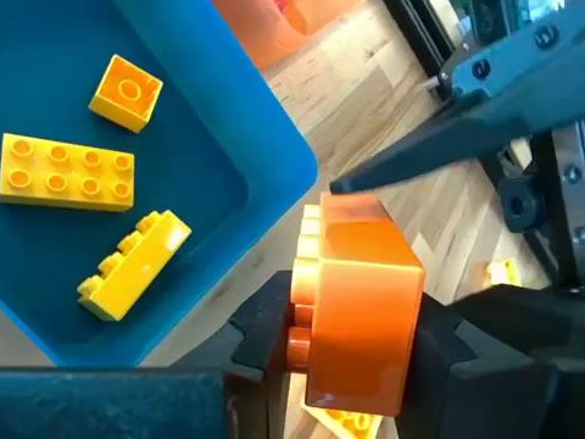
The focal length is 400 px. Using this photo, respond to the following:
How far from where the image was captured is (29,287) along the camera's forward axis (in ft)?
0.687

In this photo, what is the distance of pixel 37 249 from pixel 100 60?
0.128 meters

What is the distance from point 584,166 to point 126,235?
0.763 feet

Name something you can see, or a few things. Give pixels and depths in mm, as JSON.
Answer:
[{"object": "red block", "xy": [357, 310], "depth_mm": 75}]

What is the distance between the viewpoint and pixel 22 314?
0.205m

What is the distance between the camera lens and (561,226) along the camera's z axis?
0.438 feet

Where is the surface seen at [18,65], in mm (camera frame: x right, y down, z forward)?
(-158, -89, 229)

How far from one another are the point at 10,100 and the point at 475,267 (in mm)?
492

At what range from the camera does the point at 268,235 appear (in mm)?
311

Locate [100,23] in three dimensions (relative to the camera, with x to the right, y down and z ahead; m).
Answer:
(-0.127, -0.130, 0.263)

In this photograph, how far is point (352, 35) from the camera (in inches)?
17.28

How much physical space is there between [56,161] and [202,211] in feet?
0.323

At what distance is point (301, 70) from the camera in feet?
1.230

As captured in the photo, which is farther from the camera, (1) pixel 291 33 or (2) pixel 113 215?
(1) pixel 291 33

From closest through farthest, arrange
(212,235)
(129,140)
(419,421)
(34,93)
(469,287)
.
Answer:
1. (419,421)
2. (34,93)
3. (129,140)
4. (212,235)
5. (469,287)

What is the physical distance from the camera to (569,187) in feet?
0.431

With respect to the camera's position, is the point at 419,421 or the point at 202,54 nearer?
the point at 419,421

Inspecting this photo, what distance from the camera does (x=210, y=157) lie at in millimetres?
294
